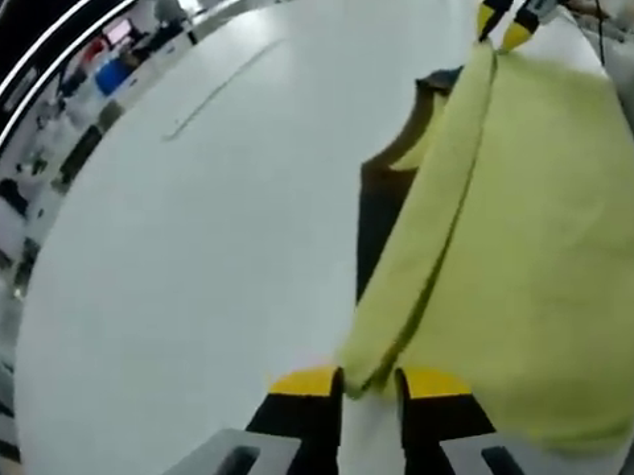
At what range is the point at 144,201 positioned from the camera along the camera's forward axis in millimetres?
314

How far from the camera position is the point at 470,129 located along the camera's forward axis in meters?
0.188

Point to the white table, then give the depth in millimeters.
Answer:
[184,284], 215 millimeters

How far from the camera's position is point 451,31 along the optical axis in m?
0.292

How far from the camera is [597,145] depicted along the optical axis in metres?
0.138

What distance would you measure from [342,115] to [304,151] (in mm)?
53

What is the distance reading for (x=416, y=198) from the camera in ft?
0.570

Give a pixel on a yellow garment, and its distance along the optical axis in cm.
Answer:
(540, 230), 13.3 cm

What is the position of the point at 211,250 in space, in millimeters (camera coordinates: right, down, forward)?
(-87, 9, 221)

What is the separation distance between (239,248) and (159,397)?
5.65 inches

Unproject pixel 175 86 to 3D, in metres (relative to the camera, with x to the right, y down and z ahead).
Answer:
(-0.370, -0.371, 0.560)

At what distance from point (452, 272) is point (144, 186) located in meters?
0.384

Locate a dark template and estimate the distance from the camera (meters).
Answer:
[378, 210], 0.179 meters

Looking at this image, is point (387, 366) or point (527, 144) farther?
point (527, 144)

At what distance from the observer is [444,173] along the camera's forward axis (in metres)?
0.177

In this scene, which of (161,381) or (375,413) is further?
(161,381)

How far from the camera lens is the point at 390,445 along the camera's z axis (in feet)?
0.367

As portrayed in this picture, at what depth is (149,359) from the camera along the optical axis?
0.638ft

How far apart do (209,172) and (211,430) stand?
23.9 centimetres

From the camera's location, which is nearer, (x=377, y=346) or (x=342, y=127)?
(x=377, y=346)
